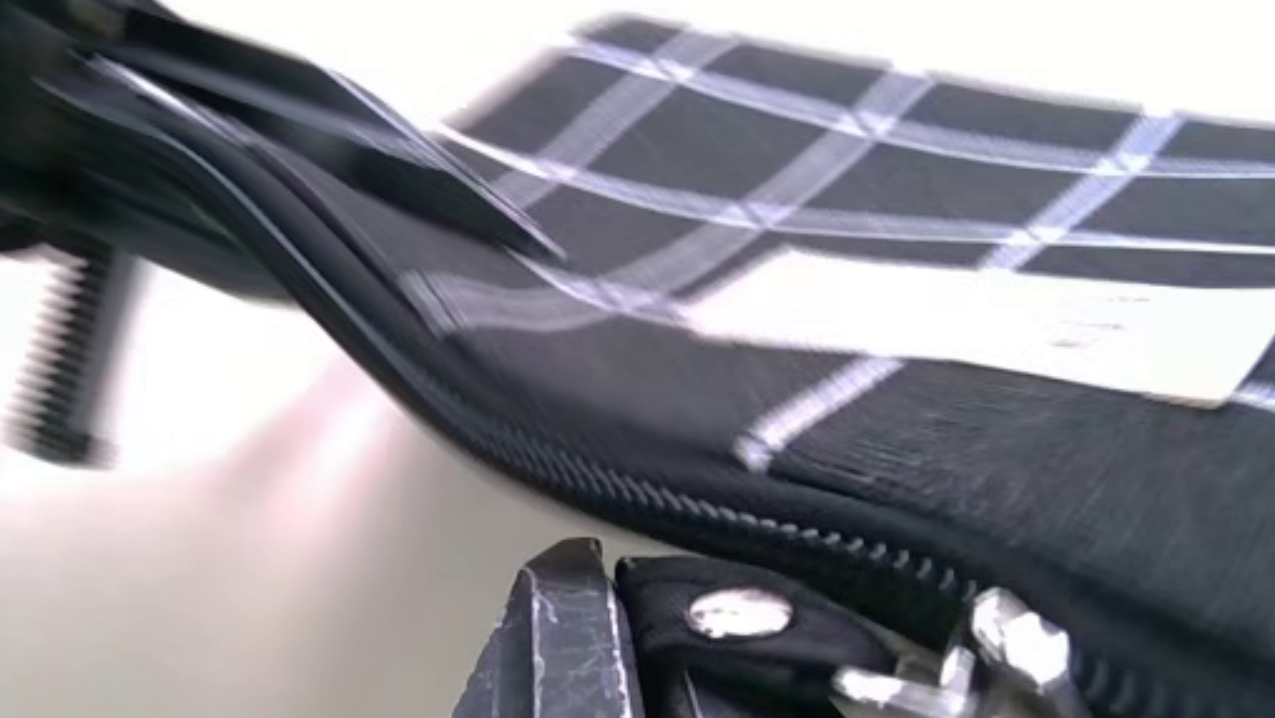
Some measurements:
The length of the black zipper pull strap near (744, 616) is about 2.1 cm.
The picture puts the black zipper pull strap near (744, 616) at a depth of 7.3 cm.
